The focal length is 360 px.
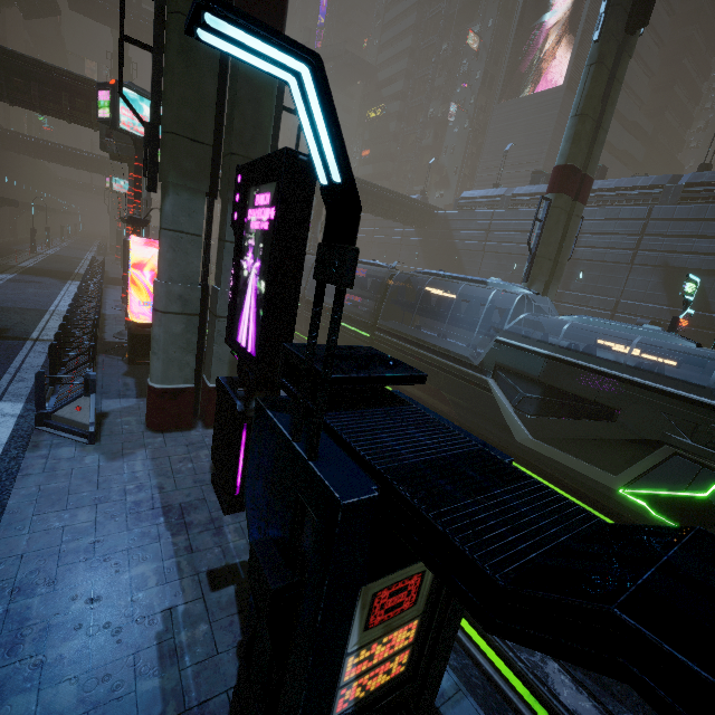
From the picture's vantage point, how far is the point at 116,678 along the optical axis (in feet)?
12.7

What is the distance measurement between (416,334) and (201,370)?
883 centimetres

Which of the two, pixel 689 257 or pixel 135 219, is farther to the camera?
pixel 689 257

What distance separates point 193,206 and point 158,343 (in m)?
3.13

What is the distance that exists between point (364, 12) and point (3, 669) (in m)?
104

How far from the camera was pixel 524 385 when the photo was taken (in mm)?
11383

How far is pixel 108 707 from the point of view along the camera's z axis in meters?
3.64

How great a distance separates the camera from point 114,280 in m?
29.5

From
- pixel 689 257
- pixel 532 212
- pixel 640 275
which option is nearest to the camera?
pixel 689 257

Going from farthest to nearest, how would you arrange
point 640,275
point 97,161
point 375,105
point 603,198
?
point 375,105 > point 97,161 > point 603,198 > point 640,275

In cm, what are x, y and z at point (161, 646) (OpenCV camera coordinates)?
(-234, 344, 426)

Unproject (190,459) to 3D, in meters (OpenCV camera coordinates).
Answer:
(-3.70, 2.26, 7.91)

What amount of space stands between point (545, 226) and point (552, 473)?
9.98 m

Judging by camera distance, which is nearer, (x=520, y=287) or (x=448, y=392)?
(x=520, y=287)

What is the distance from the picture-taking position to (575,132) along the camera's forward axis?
46.1ft

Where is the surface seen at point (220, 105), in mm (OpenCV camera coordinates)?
(-2968, -5464, 7754)

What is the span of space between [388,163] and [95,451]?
63371 mm

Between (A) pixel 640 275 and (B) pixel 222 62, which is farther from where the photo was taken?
(A) pixel 640 275

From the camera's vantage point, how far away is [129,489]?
6668mm

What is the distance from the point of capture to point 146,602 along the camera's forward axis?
4.72 meters

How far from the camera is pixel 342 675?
2.88 meters

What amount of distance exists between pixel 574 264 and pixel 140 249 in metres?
28.0

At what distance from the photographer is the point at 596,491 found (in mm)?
10031
